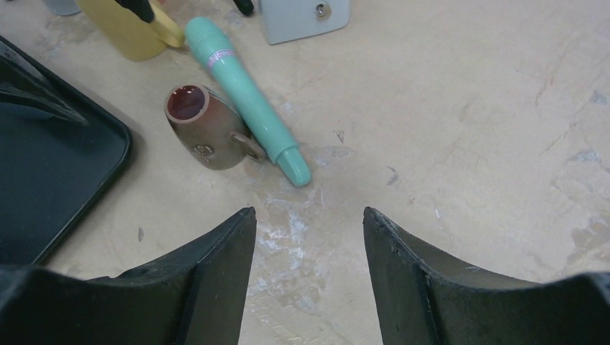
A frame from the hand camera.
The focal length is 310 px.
How far ahead, along the approach direction, is the black tray at (64, 157) from the gripper fingers (inches)? Just the number.

7.3

On which side, left or right, of the fingers is the teal pen at (208, 41)?

left

Along the gripper's forward direction, how far do the fingertips have left to the mug at (208, 126) (inches)? Just the number.

5.5

